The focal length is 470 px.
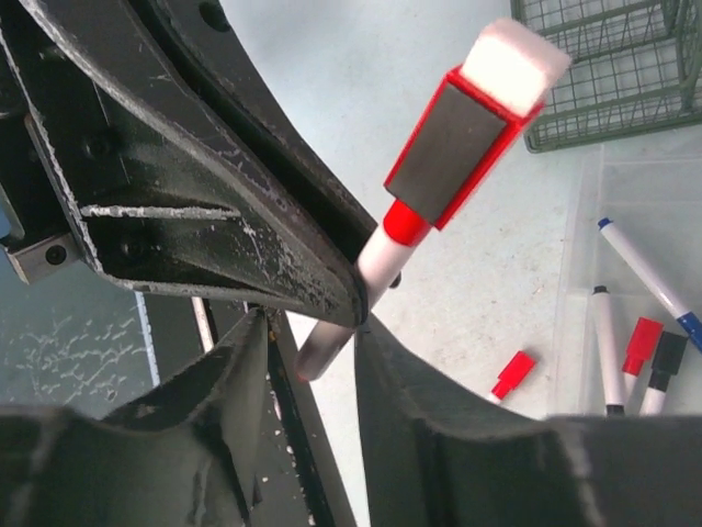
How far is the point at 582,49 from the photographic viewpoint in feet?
1.163

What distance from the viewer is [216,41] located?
115 mm

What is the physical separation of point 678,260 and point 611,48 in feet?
0.515

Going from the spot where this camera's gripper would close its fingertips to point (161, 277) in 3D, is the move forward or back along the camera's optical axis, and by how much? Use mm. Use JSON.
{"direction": "back", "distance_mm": 21}

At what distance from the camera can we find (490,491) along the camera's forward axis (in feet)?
0.134

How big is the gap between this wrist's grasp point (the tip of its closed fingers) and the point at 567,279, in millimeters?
237

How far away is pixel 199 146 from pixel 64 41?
1.37 inches

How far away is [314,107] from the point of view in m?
0.449

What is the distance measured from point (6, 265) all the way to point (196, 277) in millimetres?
649

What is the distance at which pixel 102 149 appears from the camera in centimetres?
12.0

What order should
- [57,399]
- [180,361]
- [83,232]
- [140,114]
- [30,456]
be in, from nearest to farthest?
[30,456] < [140,114] < [83,232] < [180,361] < [57,399]

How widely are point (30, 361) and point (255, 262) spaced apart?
577 mm

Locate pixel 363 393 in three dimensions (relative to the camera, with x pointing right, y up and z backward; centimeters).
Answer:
(0.2, -2.7, -10.0)

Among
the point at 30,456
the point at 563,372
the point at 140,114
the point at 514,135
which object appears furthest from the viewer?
the point at 563,372

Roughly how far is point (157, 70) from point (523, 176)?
0.996 ft

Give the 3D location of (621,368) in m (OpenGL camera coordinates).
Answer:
(0.158, -0.061, -0.288)

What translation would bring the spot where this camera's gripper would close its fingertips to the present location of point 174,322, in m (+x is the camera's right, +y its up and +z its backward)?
(-0.163, -0.042, -0.310)

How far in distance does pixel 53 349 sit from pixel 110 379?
0.364ft

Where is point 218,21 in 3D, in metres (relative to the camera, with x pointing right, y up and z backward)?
(-0.034, 0.062, -0.119)

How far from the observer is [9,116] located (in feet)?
0.353

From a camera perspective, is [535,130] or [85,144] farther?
[535,130]

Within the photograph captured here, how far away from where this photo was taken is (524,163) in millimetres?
356

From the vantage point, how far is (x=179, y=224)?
0.125m

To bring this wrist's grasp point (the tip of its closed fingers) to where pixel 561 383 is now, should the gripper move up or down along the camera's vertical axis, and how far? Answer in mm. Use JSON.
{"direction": "down", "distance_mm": 60}

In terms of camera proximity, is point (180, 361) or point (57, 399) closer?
point (180, 361)

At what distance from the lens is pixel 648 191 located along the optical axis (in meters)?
0.318

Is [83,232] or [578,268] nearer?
[83,232]
